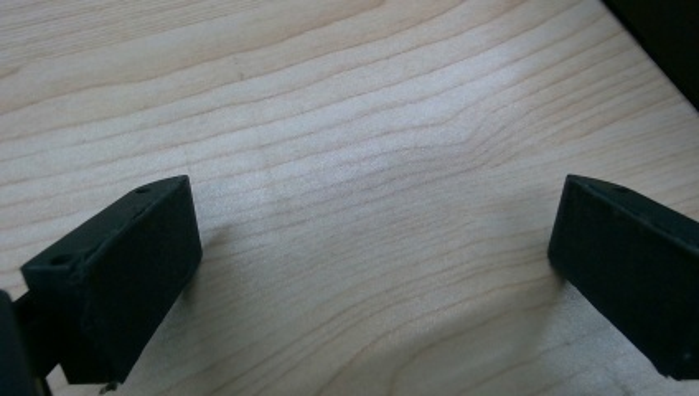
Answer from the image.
- So how far is the point at 370,83 from the point at 27,167? I need it in meters.
- 0.104 m.
- What's the straight distance from the point at 417,327 over to the point at 645,353? I need it in meters.
- 0.044 m.
- The point at 27,167 further away than the point at 645,353?
- Yep.
- Need to know if the point at 185,266 is further from the camera than the point at 370,83.
- Nope.
- Depth reading at the point at 686,197? I need it in meters.
- 0.102 m.
- So how far away from us is the point at 332,183 in this picture? I need it in meters.
- 0.102 m.
